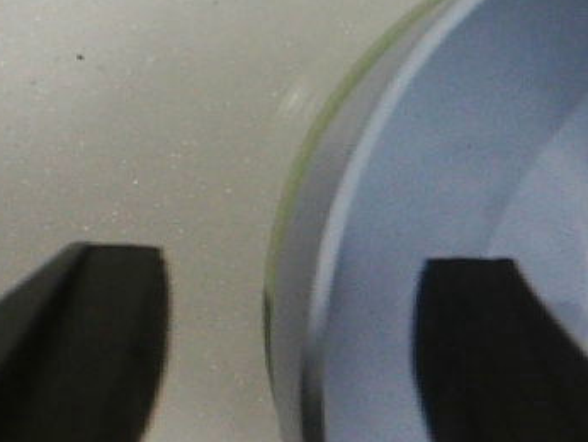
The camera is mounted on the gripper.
- Which is at less depth: the spot at (476, 140) or the spot at (339, 141)?
= spot at (339, 141)
- I need to know if the spot at (90, 11) is closer than 0.08 metres to the camera. Write 1 for yes and 0 for no.
= 0
- What's the z-distance of the spot at (303, 62) from the camera (metres)? Number only.
= 0.200
